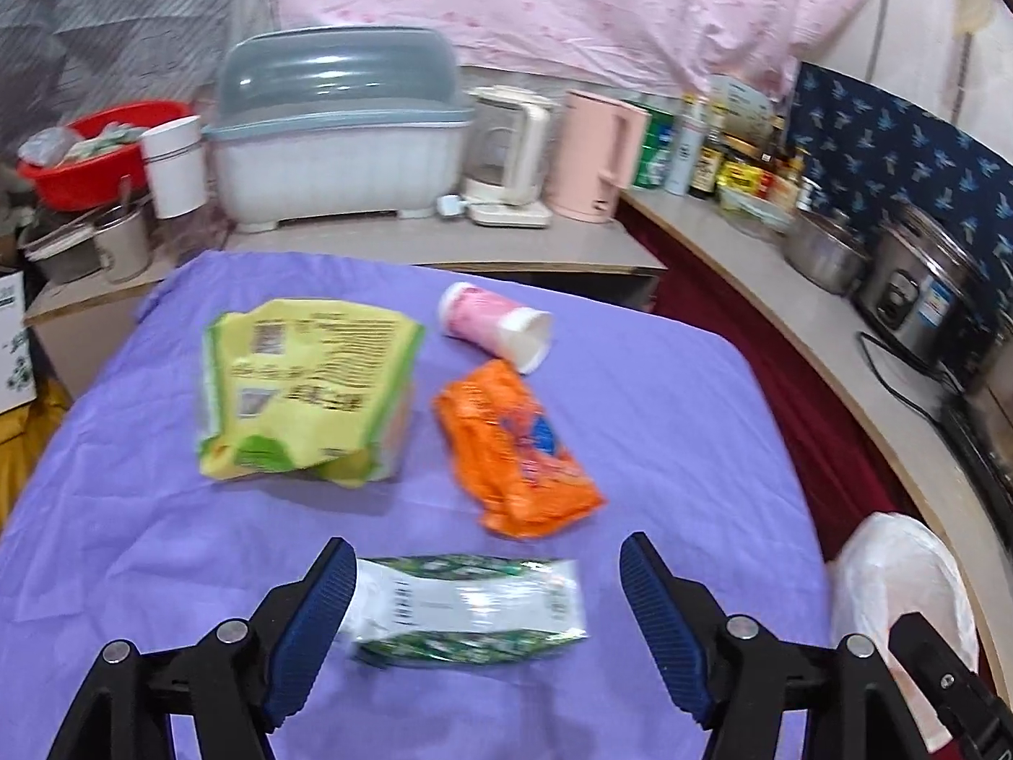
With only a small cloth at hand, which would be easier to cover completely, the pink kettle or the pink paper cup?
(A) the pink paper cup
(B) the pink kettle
A
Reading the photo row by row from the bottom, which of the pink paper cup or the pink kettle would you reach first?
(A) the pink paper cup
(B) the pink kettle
A
